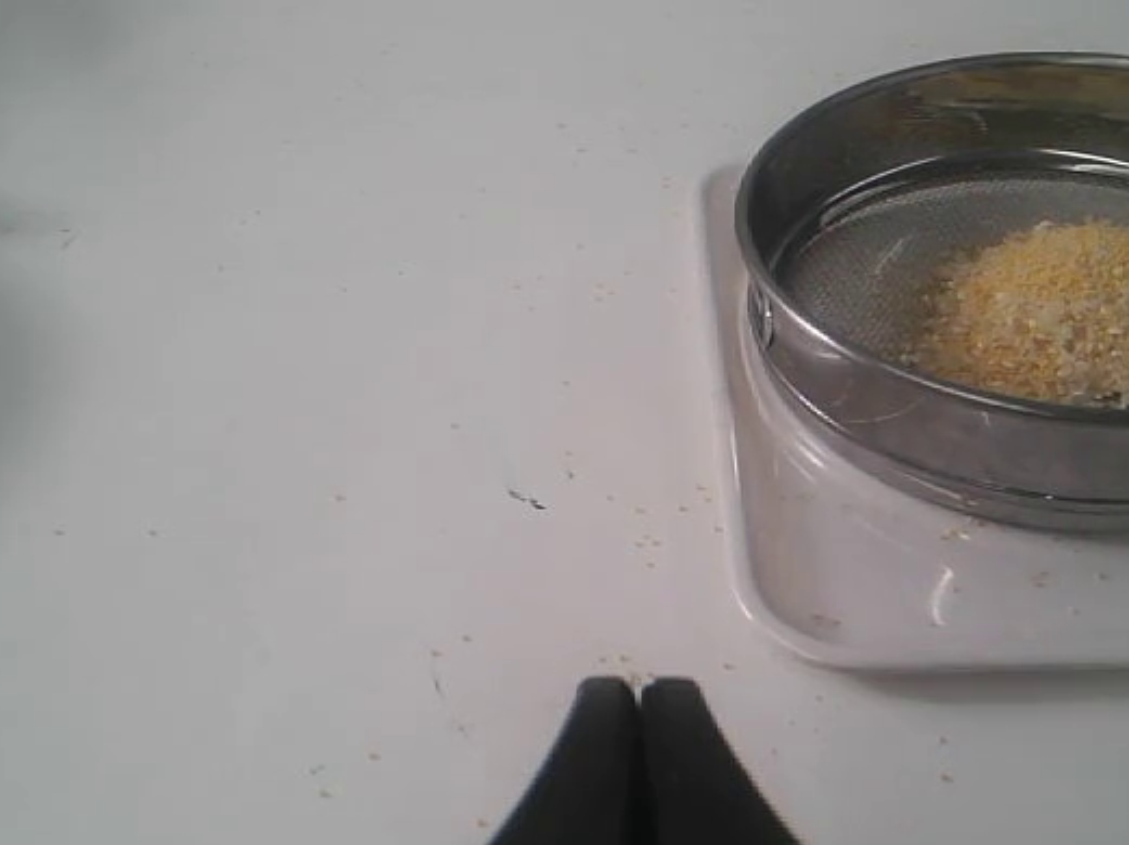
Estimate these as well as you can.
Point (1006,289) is 23 millimetres above the table.
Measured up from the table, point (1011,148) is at 22 millimetres.
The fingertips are 125 millimetres off the table.
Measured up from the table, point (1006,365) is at 18 millimetres.
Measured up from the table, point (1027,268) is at 27 millimetres.
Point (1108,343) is 24 millimetres above the table.
